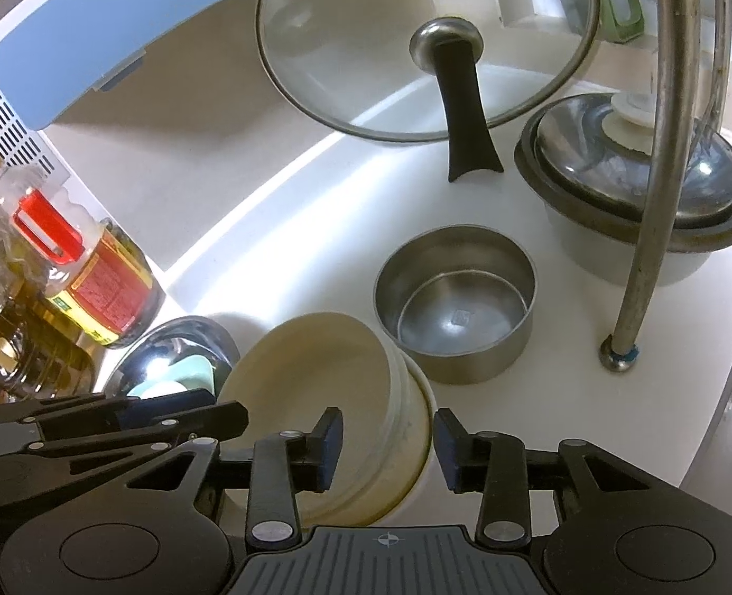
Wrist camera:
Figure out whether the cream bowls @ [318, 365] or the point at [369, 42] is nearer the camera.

The cream bowls @ [318, 365] is closer to the camera.

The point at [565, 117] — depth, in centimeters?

It's about 26.0 cm away.

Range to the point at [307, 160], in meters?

0.426 m, roughly.

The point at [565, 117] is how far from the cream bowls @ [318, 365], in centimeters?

About 26.2 cm, straight-line.

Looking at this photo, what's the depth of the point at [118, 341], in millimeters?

It's 419 mm away.

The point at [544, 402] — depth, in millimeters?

Its depth is about 241 mm.

